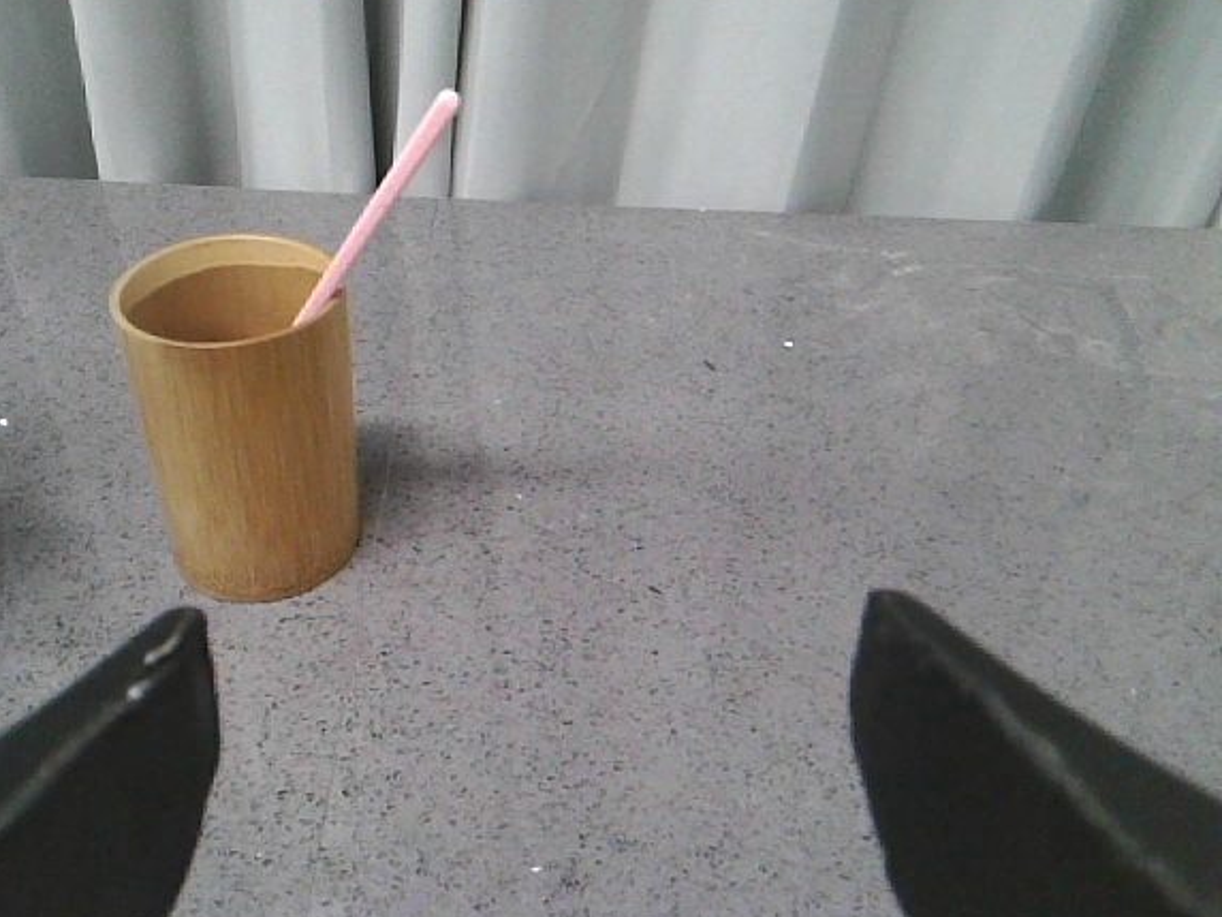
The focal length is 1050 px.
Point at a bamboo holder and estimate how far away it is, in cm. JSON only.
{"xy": [242, 392], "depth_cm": 36.3}
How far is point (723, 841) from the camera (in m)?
0.357
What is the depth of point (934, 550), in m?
0.473
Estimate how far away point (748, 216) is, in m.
0.727
